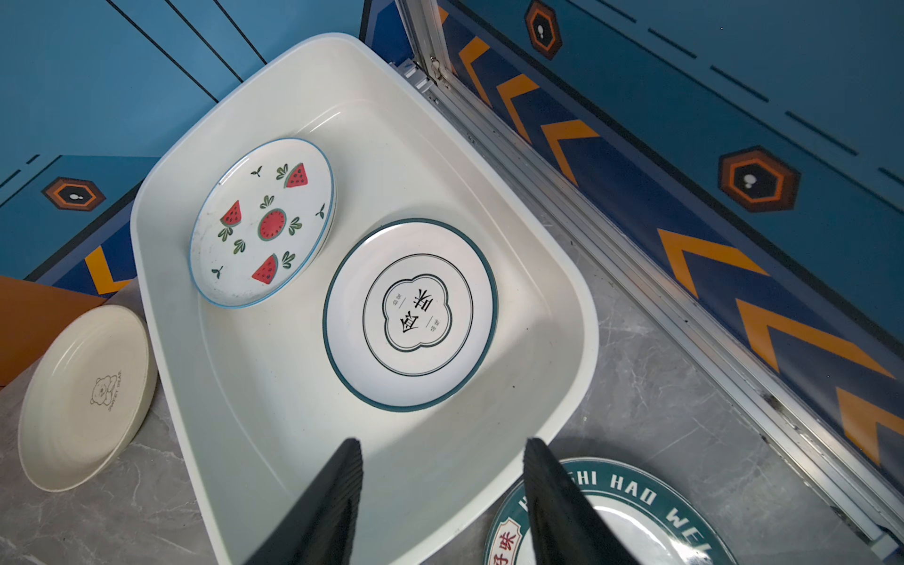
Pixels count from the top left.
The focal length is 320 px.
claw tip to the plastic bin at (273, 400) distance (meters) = 0.31
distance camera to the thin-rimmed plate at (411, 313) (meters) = 0.33
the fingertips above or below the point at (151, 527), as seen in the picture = above
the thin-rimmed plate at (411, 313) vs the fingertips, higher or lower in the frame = higher
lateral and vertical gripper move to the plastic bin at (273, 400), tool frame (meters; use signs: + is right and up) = -0.18, -0.18
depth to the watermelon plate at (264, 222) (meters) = 0.38
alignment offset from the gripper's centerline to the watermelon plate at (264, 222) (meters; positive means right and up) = -0.21, -0.03
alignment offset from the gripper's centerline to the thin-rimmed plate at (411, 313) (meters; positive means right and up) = -0.03, -0.10
